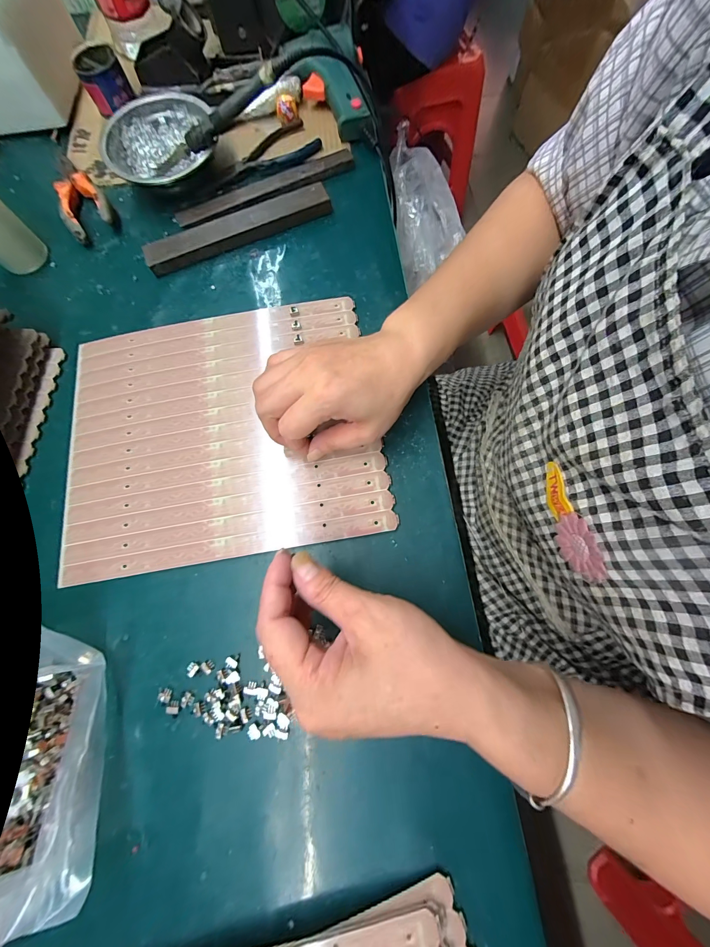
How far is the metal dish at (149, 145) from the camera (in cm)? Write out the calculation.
Edges: (100, 149), (212, 149)
Physical span across the view ≈ 12.7 cm
Span in the image = 212 - 100 = 112 px
Focal length ≈ 330 px
Distance from the camera = focal length · physical span / span in the image = 330 · 12.7 / 112 = 37.4 cm
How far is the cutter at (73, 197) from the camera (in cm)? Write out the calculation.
Edges: (59, 156), (112, 225)
Physical span across the view ≈ 9.9 cm
Span in the image = √((112 - 59)² + (225 - 156)²) = 87 px
Distance from the camera = focal length · physical span / span in the image = 330 · 9.9 / 87 = 37.6 cm
